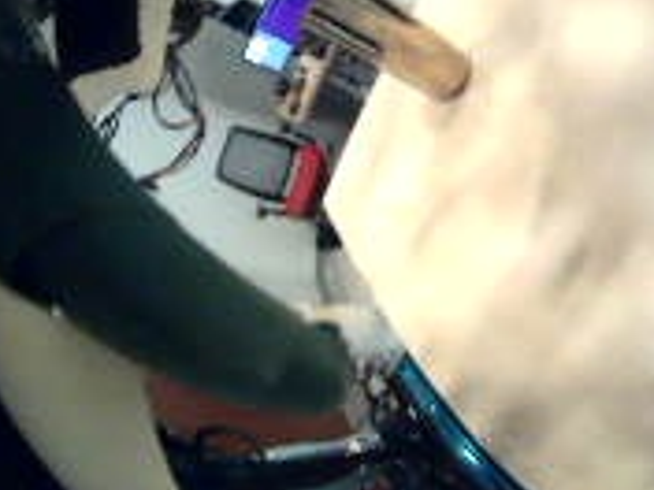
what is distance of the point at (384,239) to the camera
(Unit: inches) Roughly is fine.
Roughly 21 in.

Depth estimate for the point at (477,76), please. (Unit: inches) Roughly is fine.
Roughly 13 in.

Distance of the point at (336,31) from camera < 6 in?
Nope.

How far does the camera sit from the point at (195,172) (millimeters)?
Roughly 2298 mm.

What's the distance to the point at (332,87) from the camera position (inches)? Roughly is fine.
Roughly 89 in.

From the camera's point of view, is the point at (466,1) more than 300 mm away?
Yep.

